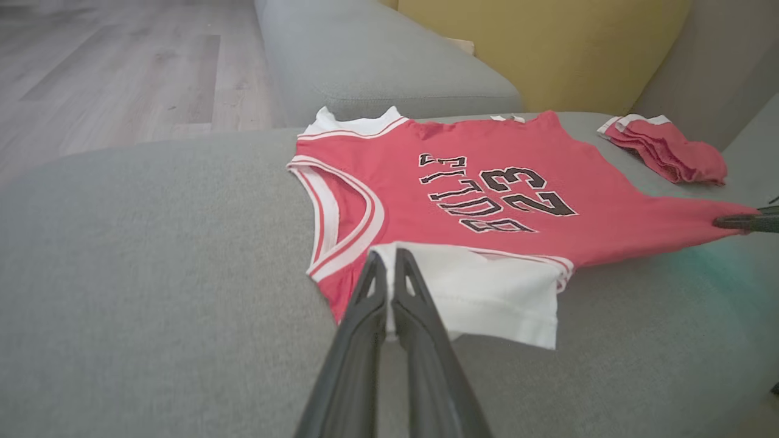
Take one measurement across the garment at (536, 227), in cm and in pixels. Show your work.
True span ~ 34.2 cm
Opposite edges: (311, 198), (683, 247)
Span in pixels = sqrt((683 - 311)**2 + (247 - 198)**2) = 375 px
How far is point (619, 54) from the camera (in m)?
0.67
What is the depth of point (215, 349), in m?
0.19
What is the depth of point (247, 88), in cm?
133.8
